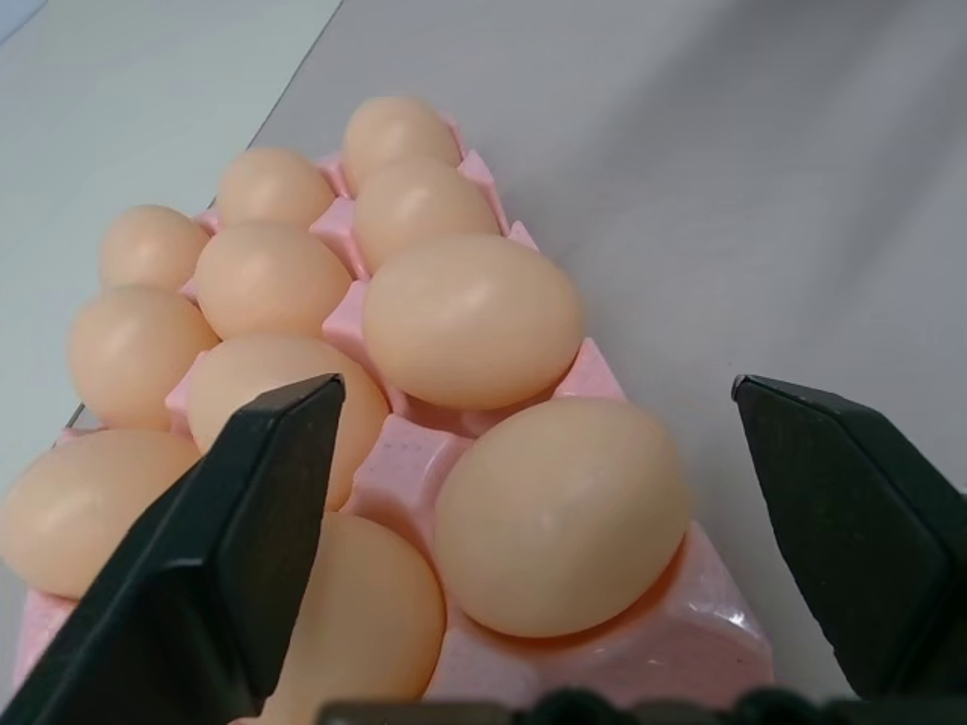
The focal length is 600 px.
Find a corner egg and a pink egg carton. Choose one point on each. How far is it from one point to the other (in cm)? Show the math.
Corner egg: pixel (558, 515), depth ≈ 8.8 cm
Pink egg carton: pixel (698, 644), depth ≈ 9.2 cm
Gap across the image ≈ 3.1 cm
Depth gap = 9.2 - 8.8 = 0.4 cm
Straight-line distance = √(gap across the image² + depth gap²) = √(3.1² + 0.4²) = 3.1 cm
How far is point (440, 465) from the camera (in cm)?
11.4
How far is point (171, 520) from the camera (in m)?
0.062
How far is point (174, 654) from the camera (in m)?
0.059
